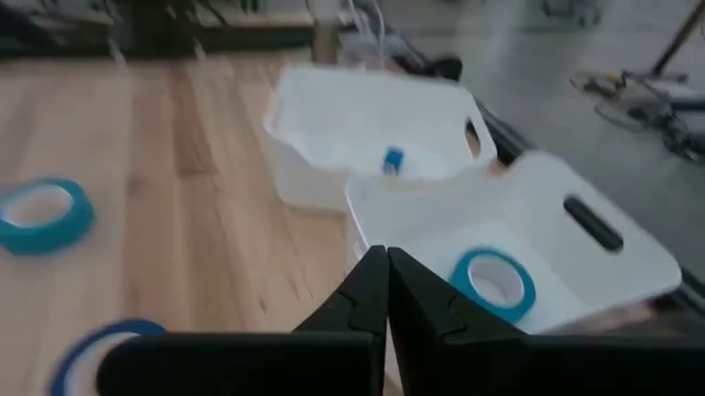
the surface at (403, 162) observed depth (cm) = 40.4
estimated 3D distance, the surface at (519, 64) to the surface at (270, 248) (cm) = 358.1
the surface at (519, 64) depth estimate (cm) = 325.3
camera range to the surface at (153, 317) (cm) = 25.0
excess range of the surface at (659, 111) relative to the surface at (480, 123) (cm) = 248.7
